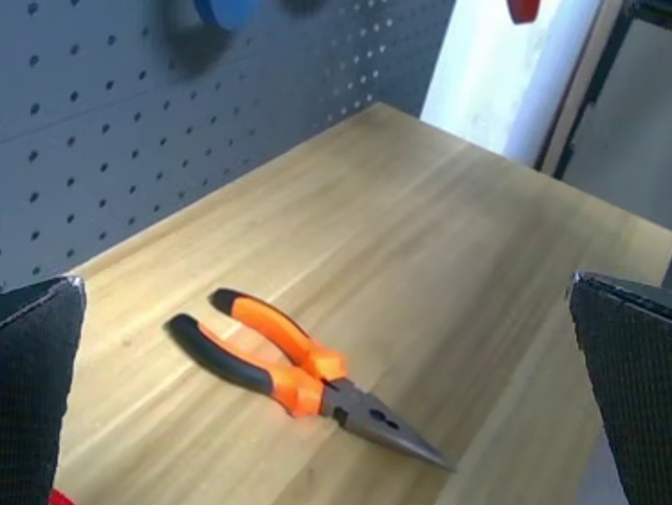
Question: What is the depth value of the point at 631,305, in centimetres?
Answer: around 9.3 cm

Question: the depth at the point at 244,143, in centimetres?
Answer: around 51.4 cm

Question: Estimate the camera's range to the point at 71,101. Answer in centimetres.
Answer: around 33.7 cm

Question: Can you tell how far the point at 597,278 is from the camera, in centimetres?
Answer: around 10.4 cm

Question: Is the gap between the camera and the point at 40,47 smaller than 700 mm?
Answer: yes

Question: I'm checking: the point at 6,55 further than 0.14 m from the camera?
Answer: yes

